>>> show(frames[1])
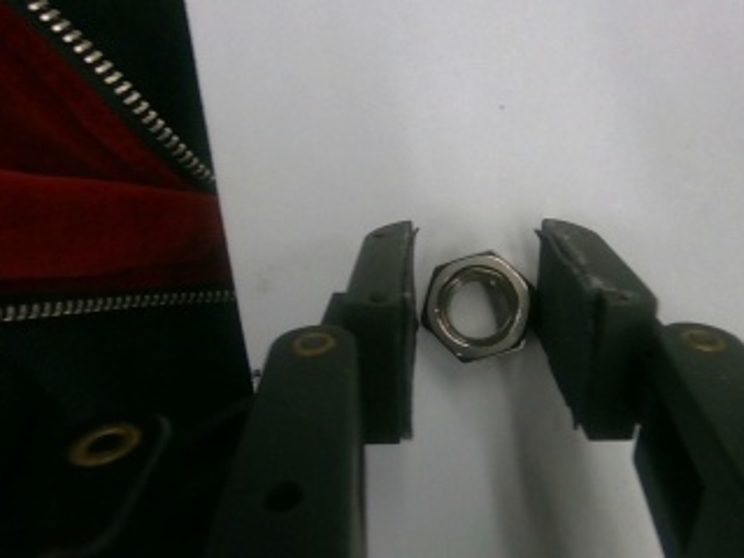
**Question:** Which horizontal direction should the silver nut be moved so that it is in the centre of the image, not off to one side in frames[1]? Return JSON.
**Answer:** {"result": "left"}

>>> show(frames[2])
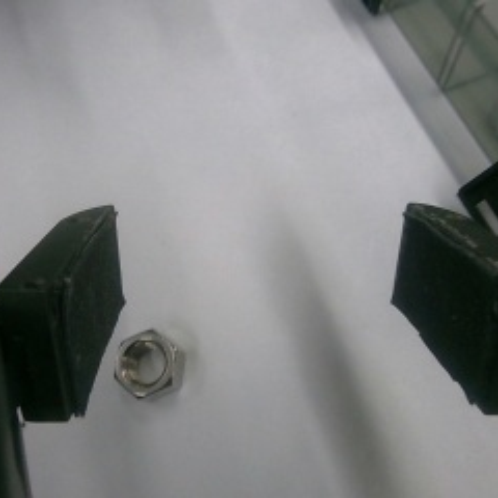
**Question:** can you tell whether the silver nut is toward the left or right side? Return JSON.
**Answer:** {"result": "left"}

